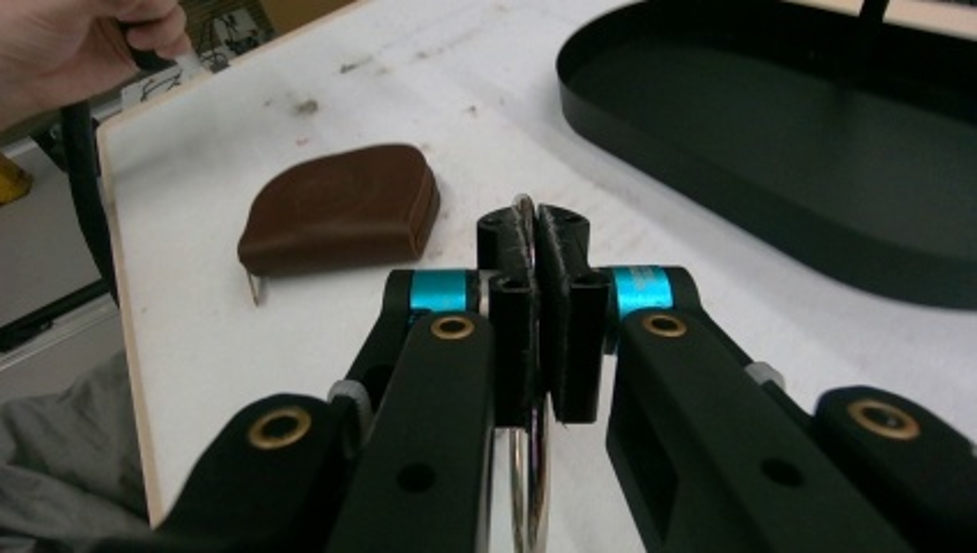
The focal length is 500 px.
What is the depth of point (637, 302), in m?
0.088
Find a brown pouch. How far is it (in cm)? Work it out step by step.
Position in the image: (344, 213)
Endpoints: (250, 220), (438, 197)
Size in pixels = √((438 - 250)² + (220 - 197)²) = 189 px
Actual size ≈ 10.7 cm
Distance = focal length · actual size / size in pixels = 500 · 10.7 / 189 = 28.3 cm
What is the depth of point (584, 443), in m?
0.191
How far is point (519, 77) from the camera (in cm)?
38.5
